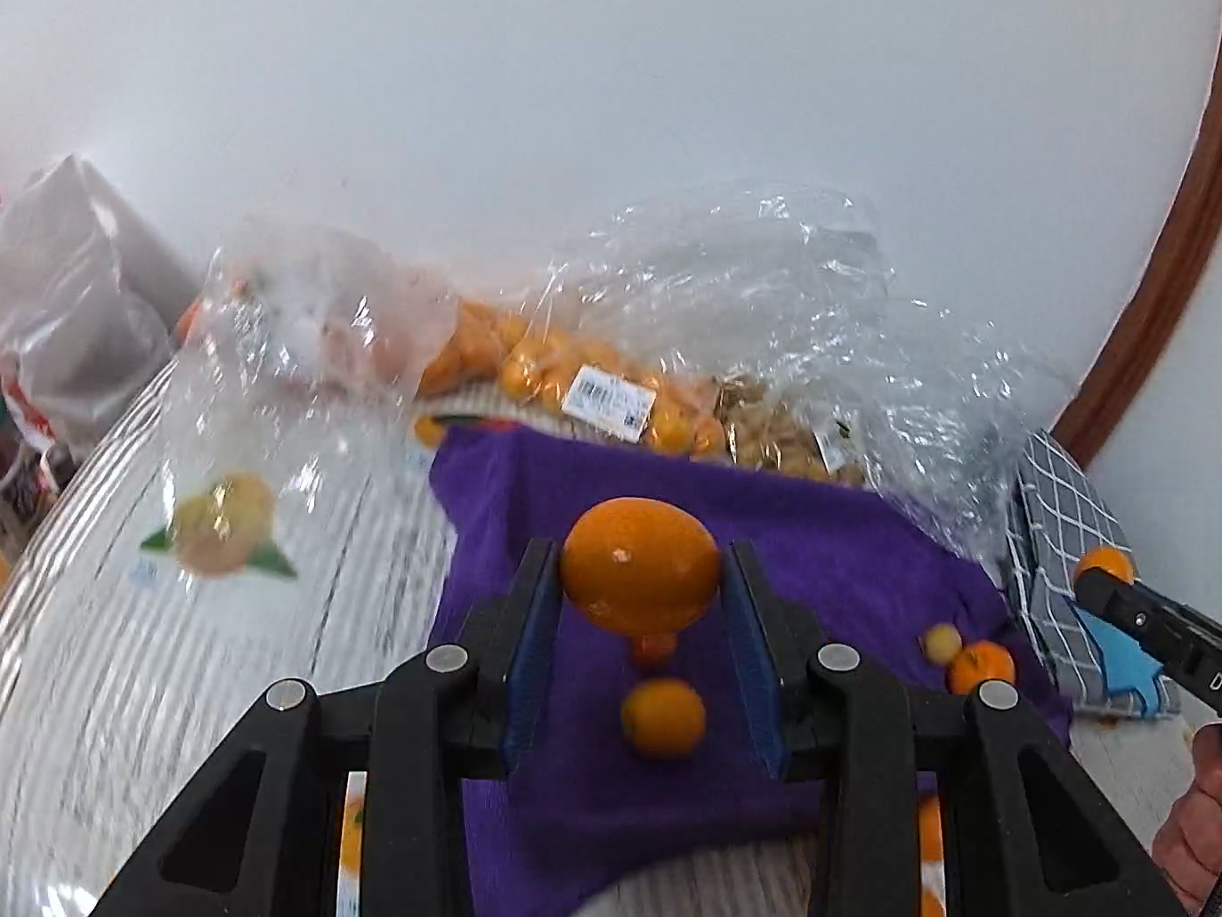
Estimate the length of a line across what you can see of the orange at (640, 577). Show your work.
Physical span ≈ 3.1 cm
Edges: (640, 498), (640, 636)
Apparent span = 636 - 498 = 138 px
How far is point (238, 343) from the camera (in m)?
0.237
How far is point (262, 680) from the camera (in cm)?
16.0
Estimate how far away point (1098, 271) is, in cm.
46.6
